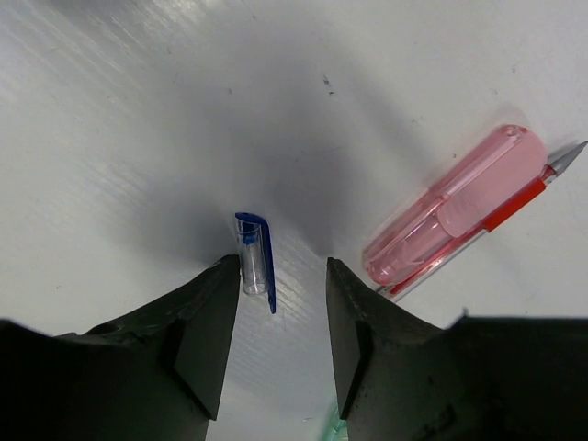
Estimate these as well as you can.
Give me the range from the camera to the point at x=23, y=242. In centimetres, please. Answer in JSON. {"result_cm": 13.0}
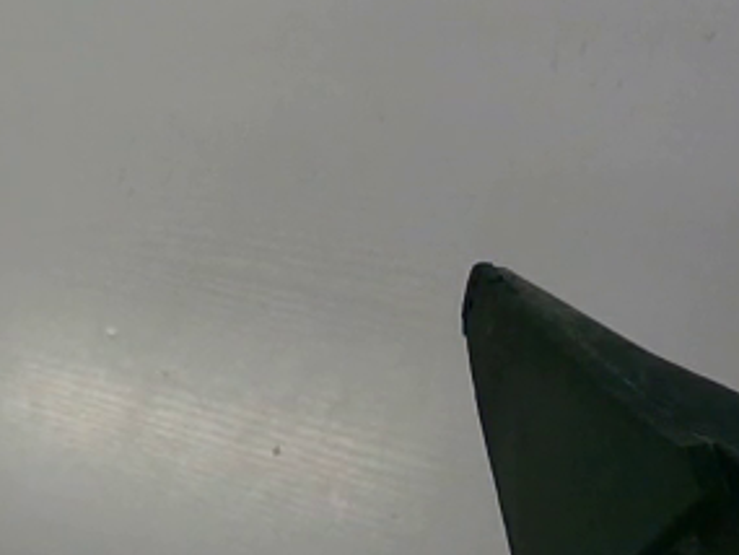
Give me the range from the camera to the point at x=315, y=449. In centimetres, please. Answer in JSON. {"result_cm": 42.2}
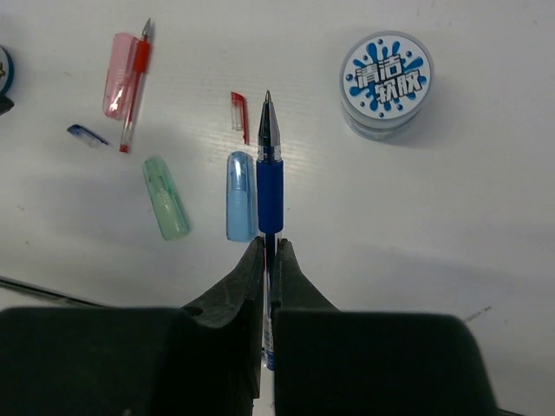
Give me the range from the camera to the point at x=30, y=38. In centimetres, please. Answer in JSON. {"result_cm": 37.2}
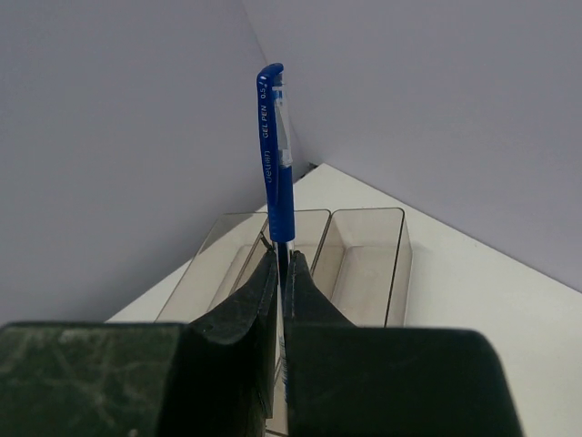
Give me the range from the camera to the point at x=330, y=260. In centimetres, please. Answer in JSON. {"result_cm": 37.8}
